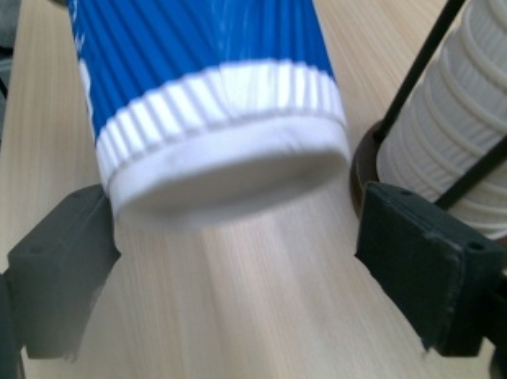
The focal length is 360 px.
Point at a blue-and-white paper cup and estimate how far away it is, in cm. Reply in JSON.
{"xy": [219, 123], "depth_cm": 6.2}
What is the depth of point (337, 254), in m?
0.197
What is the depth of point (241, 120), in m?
0.062
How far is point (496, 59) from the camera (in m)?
0.120
